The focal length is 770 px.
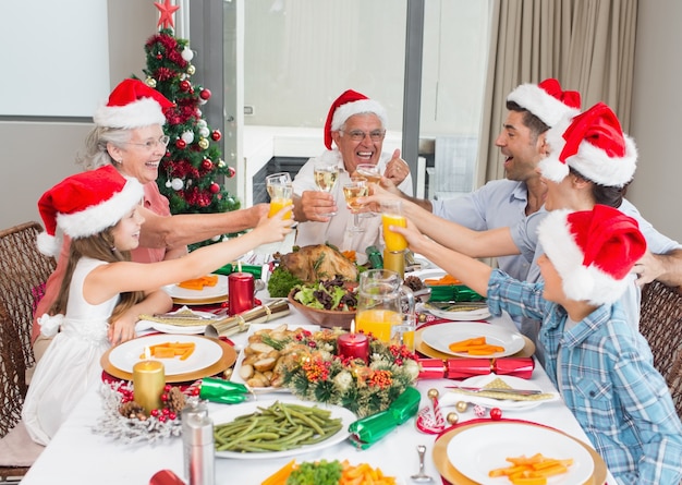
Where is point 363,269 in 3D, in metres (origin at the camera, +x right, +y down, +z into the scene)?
(0.07, 0.09, 2.44)

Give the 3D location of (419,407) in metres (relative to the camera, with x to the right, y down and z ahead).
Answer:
(0.17, 0.35, 1.66)

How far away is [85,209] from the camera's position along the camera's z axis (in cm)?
215

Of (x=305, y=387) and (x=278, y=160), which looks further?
(x=278, y=160)

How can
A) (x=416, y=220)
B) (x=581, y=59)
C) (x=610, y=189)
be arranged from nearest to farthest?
(x=610, y=189) < (x=416, y=220) < (x=581, y=59)

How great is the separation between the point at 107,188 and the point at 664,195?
3014mm

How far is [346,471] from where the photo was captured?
4.22 feet

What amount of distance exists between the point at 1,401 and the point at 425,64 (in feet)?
11.7

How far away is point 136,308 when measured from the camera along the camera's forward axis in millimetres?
2201

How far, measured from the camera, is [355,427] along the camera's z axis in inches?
56.6

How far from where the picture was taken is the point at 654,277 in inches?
86.8

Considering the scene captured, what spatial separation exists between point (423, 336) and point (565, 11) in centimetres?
319

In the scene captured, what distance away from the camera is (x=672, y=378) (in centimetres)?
212

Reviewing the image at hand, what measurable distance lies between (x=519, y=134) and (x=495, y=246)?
22.6 inches

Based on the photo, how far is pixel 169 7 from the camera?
4.34m

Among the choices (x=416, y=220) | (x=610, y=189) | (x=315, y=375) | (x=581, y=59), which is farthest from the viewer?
(x=581, y=59)

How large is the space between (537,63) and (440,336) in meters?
3.04

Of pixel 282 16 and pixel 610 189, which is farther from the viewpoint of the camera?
pixel 282 16

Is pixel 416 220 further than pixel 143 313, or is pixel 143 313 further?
pixel 416 220

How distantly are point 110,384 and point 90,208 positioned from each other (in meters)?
0.67

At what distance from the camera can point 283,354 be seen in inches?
67.3

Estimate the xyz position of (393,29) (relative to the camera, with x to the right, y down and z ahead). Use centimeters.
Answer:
(35, -139, 505)

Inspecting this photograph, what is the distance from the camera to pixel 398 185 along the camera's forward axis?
11.2 feet
